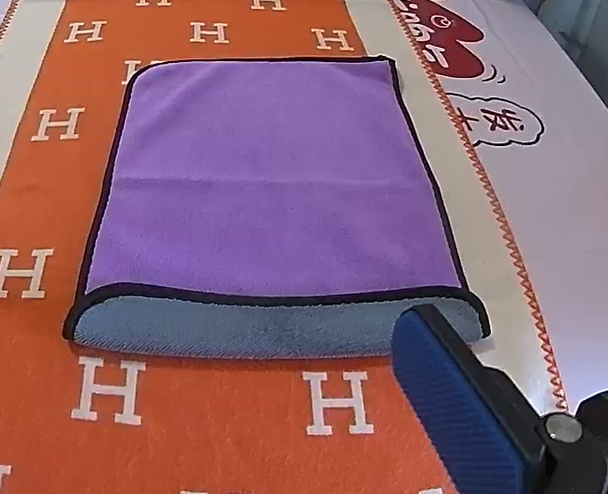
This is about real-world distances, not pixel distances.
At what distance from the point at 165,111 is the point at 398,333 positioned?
427mm

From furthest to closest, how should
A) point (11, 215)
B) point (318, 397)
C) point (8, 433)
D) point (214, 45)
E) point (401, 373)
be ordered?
point (214, 45), point (11, 215), point (318, 397), point (8, 433), point (401, 373)

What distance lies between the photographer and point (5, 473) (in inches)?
11.06

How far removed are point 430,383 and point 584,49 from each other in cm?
99.8

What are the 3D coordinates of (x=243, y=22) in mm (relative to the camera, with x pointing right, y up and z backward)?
(-67, 272, -623)

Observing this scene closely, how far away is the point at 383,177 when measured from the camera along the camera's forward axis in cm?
48.4

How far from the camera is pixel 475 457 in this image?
0.089 meters

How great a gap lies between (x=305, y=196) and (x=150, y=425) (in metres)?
0.224

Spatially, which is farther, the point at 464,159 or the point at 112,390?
the point at 464,159

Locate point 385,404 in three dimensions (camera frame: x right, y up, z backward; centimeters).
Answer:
(5.9, -10.7, -35.9)

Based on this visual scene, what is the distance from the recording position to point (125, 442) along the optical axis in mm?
313

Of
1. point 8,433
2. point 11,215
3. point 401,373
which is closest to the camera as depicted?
point 401,373

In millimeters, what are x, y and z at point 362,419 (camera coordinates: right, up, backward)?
(43, -114, -350)

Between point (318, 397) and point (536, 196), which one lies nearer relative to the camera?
point (318, 397)

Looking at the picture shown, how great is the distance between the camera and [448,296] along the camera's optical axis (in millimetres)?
394

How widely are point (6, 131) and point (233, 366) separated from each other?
1.034 feet

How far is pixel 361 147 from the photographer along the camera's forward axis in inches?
19.74

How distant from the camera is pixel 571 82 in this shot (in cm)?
65.7

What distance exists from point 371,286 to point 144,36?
397 millimetres

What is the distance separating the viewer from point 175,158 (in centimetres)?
46.0

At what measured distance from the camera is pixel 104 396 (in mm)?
328

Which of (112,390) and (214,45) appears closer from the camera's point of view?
(112,390)

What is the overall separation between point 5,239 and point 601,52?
931 millimetres
